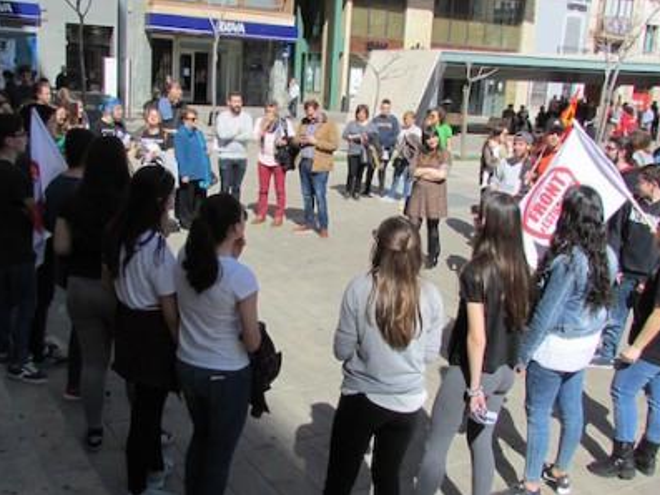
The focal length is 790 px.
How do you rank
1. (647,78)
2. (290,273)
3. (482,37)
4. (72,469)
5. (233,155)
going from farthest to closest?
(482,37)
(647,78)
(233,155)
(290,273)
(72,469)

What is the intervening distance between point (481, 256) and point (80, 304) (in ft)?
6.41

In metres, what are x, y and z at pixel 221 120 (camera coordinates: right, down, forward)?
(-1.35, -1.59, 9.81)

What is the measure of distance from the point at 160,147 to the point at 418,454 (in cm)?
581

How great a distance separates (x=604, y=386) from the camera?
18.5ft

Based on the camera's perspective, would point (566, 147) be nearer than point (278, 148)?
Yes

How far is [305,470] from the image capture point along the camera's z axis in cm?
413

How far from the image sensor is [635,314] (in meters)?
4.27

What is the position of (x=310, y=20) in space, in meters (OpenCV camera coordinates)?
(-0.93, -10.48, 36.36)

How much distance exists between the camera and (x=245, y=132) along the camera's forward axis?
389 inches

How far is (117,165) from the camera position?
3.72 m

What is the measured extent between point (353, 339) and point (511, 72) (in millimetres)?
27019

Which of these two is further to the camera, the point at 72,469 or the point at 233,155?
the point at 233,155

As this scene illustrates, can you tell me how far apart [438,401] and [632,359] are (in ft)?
3.93

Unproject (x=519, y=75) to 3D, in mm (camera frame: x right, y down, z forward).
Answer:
(7040, -6399, 29445)

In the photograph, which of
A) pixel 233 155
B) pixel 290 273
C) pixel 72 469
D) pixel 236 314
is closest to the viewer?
pixel 236 314

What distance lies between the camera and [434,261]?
888cm

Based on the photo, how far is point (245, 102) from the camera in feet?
115

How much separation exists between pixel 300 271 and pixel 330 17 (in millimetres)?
29888

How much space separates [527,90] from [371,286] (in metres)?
41.1

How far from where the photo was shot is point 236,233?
10.1 ft

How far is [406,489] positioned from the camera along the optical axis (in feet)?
13.3

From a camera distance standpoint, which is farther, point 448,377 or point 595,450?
point 595,450
